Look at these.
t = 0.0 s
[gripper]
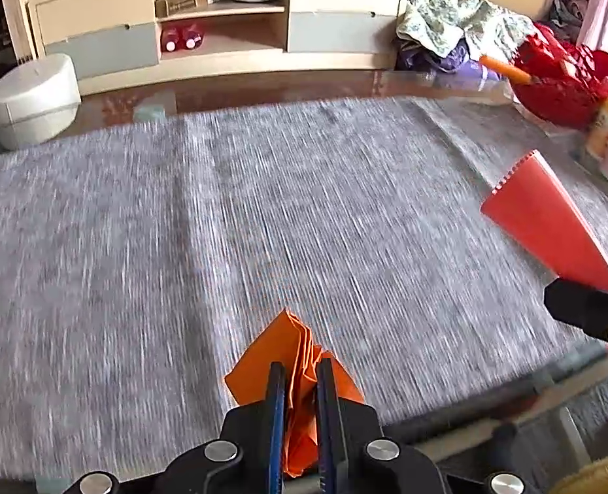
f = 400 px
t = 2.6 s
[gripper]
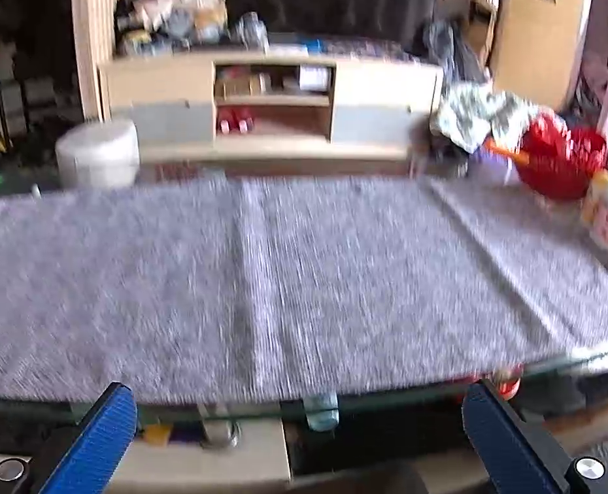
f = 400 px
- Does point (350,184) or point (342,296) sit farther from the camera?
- Point (350,184)
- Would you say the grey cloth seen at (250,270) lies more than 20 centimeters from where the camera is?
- Yes
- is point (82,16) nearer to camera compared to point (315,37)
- Yes
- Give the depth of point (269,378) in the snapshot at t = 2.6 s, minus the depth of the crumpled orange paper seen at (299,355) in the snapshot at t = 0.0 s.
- 19.2 centimeters
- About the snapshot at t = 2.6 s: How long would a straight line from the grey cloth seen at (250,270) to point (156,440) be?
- 22.8 centimeters
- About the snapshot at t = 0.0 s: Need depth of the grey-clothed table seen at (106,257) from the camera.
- 30.4 centimeters
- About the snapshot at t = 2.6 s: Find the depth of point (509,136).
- 163.2 centimeters
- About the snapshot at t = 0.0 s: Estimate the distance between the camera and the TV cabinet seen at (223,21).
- 155.9 centimeters
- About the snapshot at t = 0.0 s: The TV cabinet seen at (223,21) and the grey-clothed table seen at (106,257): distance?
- 161.8 centimeters
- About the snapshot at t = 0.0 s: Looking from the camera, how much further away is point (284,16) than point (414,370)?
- 115.0 centimeters
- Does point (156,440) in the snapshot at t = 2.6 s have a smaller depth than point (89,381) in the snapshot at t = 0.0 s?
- No
